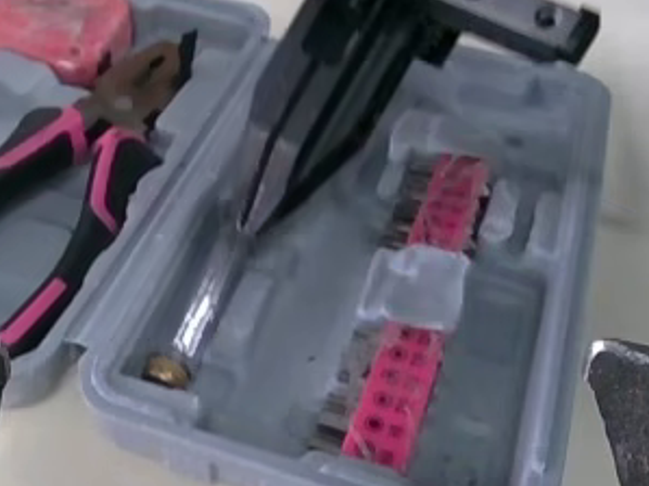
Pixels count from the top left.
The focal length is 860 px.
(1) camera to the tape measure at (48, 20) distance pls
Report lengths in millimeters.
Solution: 320
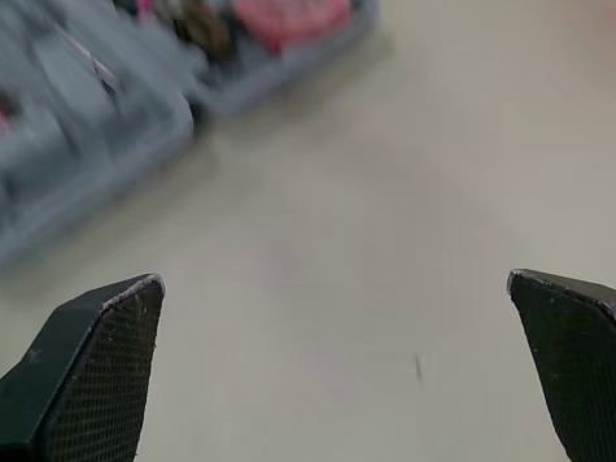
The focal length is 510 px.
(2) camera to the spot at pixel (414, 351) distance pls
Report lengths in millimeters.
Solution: 186
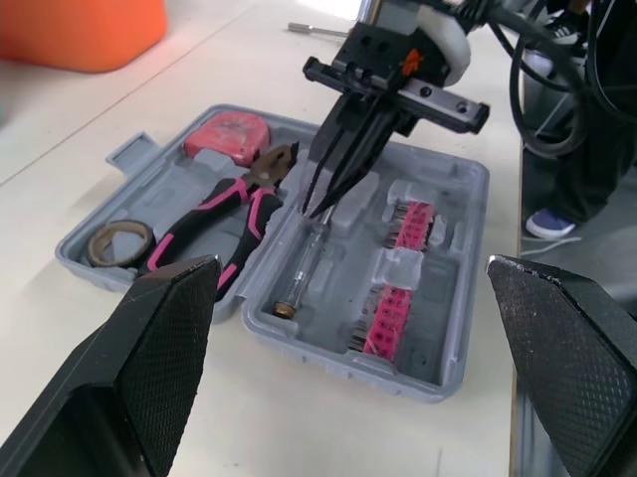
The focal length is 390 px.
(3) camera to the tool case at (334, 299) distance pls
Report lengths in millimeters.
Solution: 233
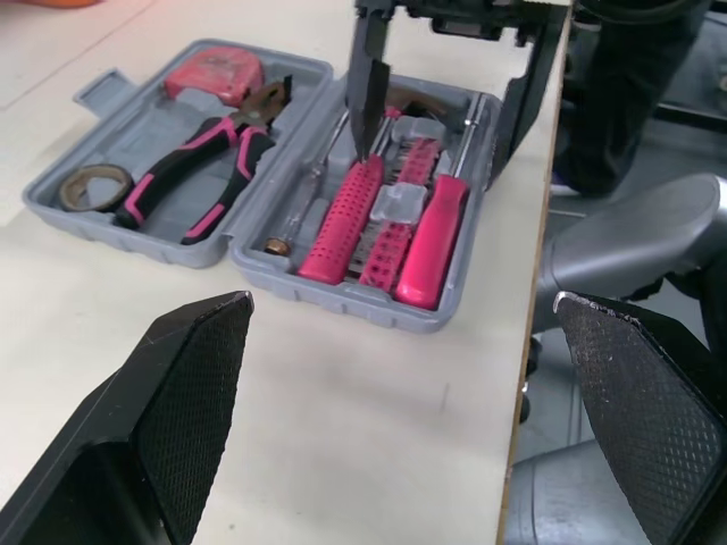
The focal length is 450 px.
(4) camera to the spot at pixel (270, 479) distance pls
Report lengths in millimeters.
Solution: 176
